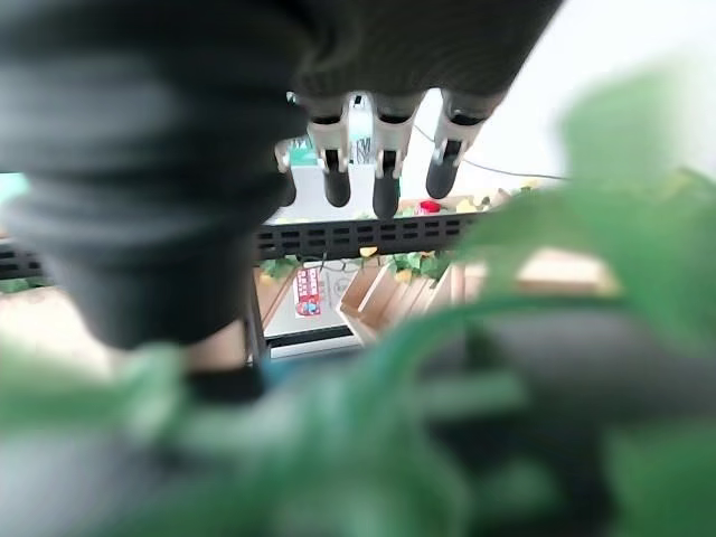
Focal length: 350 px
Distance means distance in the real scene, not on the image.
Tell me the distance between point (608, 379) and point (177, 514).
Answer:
15.3 centimetres
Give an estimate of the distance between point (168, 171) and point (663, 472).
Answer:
17.1 centimetres
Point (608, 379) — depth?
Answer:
13.8 centimetres
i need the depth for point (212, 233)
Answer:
6.6 centimetres
